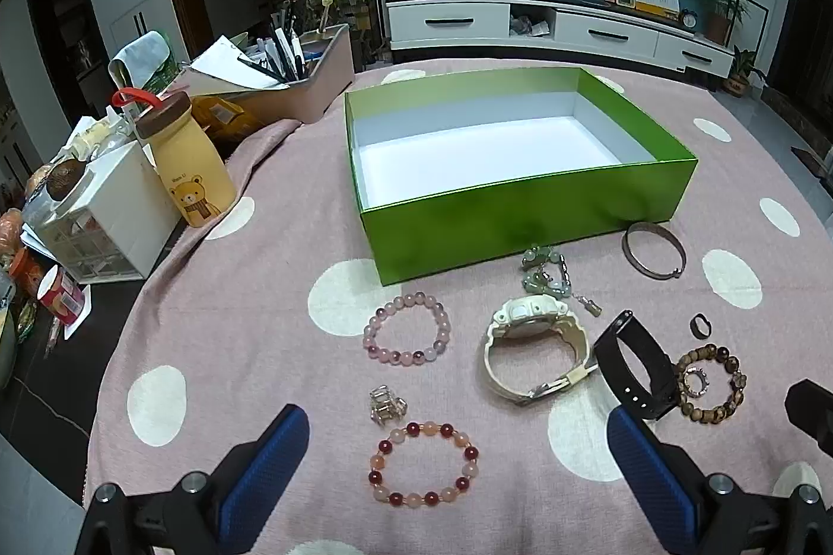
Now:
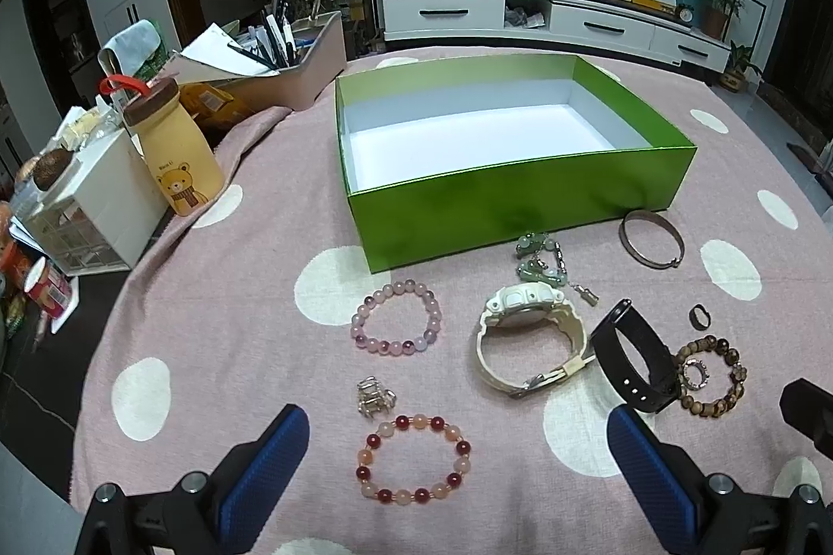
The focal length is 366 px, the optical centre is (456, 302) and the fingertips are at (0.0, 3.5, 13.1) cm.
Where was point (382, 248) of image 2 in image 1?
[393, 261]
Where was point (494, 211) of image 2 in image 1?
[501, 225]
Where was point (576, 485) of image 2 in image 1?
[577, 490]
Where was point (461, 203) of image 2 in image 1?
[469, 217]
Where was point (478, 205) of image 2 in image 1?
[486, 219]
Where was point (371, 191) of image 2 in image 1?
[384, 207]
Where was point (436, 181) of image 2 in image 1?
[446, 198]
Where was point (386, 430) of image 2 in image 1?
[397, 436]
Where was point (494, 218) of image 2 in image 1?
[501, 232]
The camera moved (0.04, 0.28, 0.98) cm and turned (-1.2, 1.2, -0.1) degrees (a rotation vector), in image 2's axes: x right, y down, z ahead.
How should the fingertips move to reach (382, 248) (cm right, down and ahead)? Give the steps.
Match in image 1: (393, 261)
Lens distortion: small
Corrected for the turn = (393, 261) rotated by (1.2, -1.2, 0.1) degrees = (385, 253)
Disparity in y = 253 - 248 = 5 px, too small to triangulate
Estimated depth ≈ 23.5 cm
Right of the camera = (x - centre x) × depth / focal length = (382 - 456) × 23.5 / 366 = -4.8 cm
Down from the camera = (y - centre y) × depth / focal length = (248 - 302) × 23.5 / 366 = -3.5 cm
From the fingertips = (right, down, depth) - fingertips = (-4.8, -3.5, 23.5) - (0.0, 3.5, 13.1) = (-4.8, -7.0, 10.4) cm
Is that point where the fingertips would close? no
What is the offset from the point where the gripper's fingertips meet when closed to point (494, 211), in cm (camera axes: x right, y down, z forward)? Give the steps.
Match in image 1: (501, 225)
Lens distortion: small
Corrected for the turn = (501, 225) rotated by (1.2, -1.2, 0.1) degrees = (494, 217)
Disparity in y = 217 - 211 = 6 px, too small to triangulate
Estimated depth ≈ 23.7 cm
Right of the camera = (x - centre x) × depth / focal length = (494 - 456) × 23.7 / 366 = 2.5 cm
Down from the camera = (y - centre y) × depth / focal length = (211 - 302) × 23.7 / 366 = -5.9 cm
From the fingertips = (right, down, depth) - fingertips = (2.5, -5.9, 23.7) - (0.0, 3.5, 13.1) = (2.5, -9.4, 10.6) cm
Is that point where the fingertips would close? no
